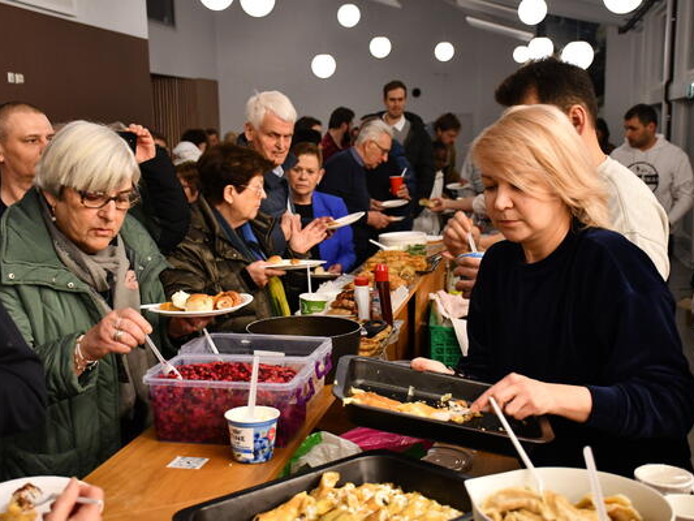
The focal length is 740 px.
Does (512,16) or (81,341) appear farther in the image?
(512,16)

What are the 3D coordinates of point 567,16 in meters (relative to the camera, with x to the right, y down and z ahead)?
(4.08, -4.52, 13.66)

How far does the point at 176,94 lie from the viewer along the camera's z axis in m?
12.9

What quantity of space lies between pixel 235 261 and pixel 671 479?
2133mm

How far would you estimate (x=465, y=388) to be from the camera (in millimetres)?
1963

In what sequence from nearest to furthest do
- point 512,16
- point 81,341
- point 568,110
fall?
1. point 81,341
2. point 568,110
3. point 512,16

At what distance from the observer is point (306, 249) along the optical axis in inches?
160

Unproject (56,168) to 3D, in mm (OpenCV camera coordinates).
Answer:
(-899, -284, 2319)

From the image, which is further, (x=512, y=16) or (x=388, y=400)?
(x=512, y=16)

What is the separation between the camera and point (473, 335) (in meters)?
2.27

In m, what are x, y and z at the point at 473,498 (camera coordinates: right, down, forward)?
(0.20, 0.38, 1.20)

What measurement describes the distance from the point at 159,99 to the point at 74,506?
1177 cm

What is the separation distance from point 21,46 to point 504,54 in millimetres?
12475

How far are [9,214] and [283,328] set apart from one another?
950mm

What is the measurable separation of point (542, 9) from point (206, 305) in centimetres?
733

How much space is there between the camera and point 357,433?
2252mm

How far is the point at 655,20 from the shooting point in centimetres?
1373

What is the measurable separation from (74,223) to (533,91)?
1.58 m

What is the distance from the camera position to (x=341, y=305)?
3421mm

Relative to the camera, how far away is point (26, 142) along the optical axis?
3.93m

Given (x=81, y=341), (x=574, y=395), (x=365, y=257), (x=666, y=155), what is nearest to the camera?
(x=574, y=395)

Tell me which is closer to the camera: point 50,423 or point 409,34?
point 50,423

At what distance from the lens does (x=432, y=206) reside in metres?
6.77
